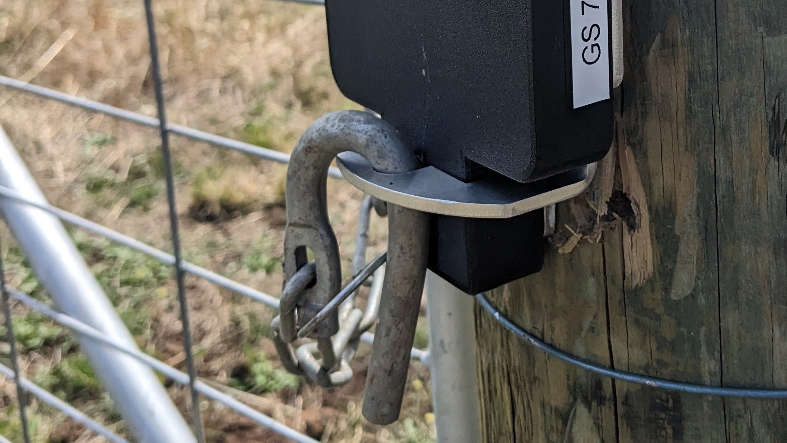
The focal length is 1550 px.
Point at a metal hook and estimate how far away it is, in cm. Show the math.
Pixel: (324, 271)
Opposite edges: (344, 111), (370, 419)
Size in pixels = sqrt((370 - 344)**2 + (419 - 111)**2) = 309 px
Real size ~ 9.6 cm
Depth = focal length * real size / size in pixels = 1550 * 9.6 / 309 = 48.2 cm
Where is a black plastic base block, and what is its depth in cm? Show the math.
Pixel: (486, 249)
Opposite edges: (429, 255), (543, 243)
Size in pixels = sqrt((543 - 429)**2 + (255 - 243)**2) = 115 px
Real size ~ 3.4 cm
Depth = focal length * real size / size in pixels = 1550 * 3.4 / 115 = 45.8 cm
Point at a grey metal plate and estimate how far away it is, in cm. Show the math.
Pixel: (463, 193)
Opposite edges: (343, 176), (583, 191)
Size in pixels = sqrt((583 - 343)**2 + (191 - 176)**2) = 240 px
Real size ~ 6.8 cm
Depth = focal length * real size / size in pixels = 1550 * 6.8 / 240 = 43.9 cm
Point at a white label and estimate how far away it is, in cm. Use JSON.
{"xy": [589, 2], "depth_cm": 41.2}
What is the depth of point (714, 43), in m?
0.428
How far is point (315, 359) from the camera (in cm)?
52.6
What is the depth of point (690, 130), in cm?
43.6
